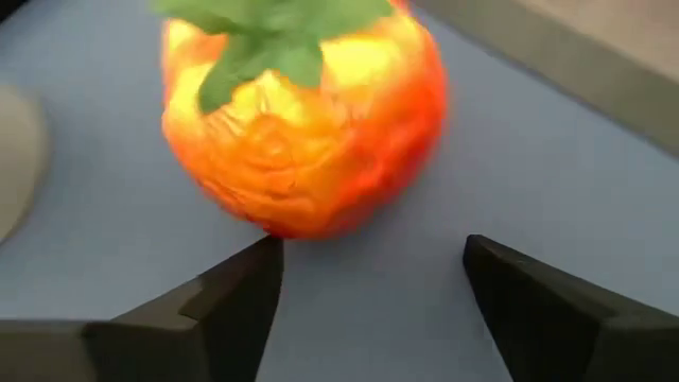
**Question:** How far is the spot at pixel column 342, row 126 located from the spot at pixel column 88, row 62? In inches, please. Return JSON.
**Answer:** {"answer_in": 6.2}

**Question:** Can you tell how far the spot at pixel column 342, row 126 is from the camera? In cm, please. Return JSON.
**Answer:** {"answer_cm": 7.8}

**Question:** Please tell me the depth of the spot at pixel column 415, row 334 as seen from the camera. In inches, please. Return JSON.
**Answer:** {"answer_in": 4.5}

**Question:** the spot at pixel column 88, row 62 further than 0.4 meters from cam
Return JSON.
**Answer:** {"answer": false}

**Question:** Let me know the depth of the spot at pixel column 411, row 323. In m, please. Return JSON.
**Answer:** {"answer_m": 0.116}

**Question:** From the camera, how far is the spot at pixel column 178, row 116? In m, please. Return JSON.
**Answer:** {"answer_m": 0.083}

